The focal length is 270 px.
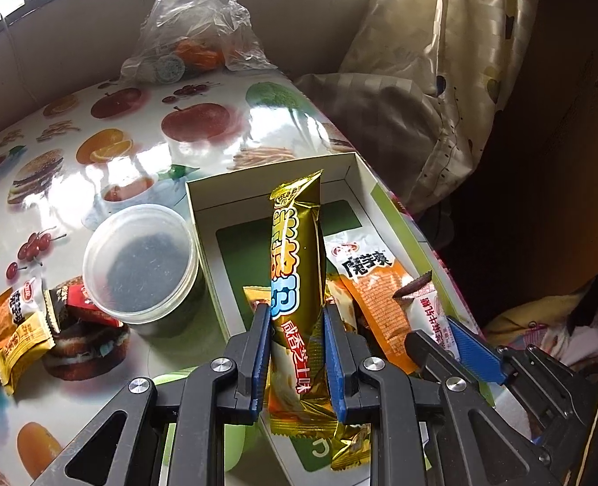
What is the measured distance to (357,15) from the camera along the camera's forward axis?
459 mm

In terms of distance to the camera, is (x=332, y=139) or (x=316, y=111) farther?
(x=316, y=111)

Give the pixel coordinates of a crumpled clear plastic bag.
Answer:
(194,21)

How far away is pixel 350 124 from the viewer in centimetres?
51.1

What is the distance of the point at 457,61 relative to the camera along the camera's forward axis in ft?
1.194

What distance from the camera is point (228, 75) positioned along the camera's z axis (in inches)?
13.84

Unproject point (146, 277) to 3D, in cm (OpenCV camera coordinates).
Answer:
(-7.7, 1.7, 12.3)

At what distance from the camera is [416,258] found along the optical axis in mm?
194

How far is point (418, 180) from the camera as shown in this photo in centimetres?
50.1

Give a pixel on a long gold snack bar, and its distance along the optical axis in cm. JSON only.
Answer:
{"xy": [296, 256], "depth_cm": 12.0}

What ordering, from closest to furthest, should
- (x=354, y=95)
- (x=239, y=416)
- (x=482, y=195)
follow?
1. (x=239, y=416)
2. (x=354, y=95)
3. (x=482, y=195)

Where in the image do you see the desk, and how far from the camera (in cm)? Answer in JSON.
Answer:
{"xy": [128, 154], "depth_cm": 23.9}

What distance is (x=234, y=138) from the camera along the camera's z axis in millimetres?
273

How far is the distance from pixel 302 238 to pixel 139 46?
39.9 centimetres

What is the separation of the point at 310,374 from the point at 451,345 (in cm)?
9.5

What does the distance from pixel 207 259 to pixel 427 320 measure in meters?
0.154

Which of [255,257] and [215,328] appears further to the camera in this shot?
[255,257]

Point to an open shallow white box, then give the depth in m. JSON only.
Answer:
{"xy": [207, 230], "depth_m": 0.204}

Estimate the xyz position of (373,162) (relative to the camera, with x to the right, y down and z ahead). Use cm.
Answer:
(15.3, -16.6, 53.0)

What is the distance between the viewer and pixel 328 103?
51.7 cm

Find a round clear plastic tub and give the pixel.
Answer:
(141,258)

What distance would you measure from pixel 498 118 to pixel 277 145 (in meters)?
0.582

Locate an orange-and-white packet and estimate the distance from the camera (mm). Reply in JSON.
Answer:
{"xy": [374, 287], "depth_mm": 182}
